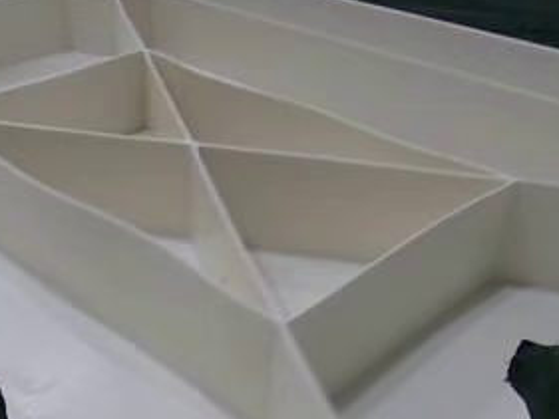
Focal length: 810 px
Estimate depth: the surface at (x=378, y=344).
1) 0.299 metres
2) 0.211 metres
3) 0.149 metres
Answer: 2)
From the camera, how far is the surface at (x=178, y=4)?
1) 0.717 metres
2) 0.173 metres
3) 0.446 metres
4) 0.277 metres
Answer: 3)
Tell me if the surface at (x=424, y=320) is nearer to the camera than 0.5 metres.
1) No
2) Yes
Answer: 2)
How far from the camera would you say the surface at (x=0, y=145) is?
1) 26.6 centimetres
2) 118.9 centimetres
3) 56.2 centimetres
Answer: 1)
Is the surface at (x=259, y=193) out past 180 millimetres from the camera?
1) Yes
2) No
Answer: 1)
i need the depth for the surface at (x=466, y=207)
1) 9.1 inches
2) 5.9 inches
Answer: 1)
